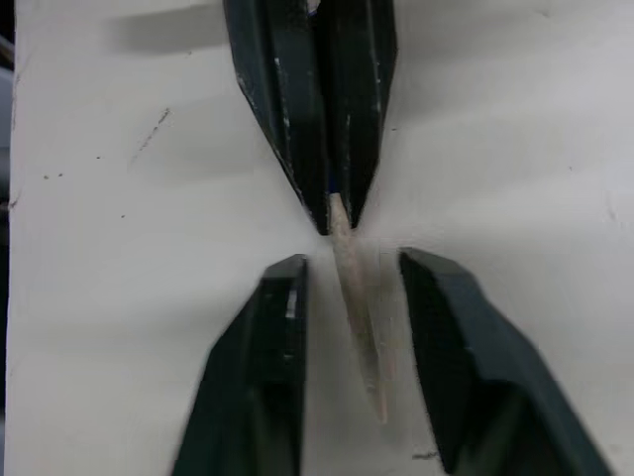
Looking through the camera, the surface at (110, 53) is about 12.3 centimeters away.
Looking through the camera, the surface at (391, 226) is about 10.6 centimeters away.
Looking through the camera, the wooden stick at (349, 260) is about 9.9 centimeters away.
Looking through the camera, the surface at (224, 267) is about 10.4 centimeters away.
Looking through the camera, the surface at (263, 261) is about 10.4 centimeters away.
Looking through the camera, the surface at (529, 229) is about 10.6 centimeters away.
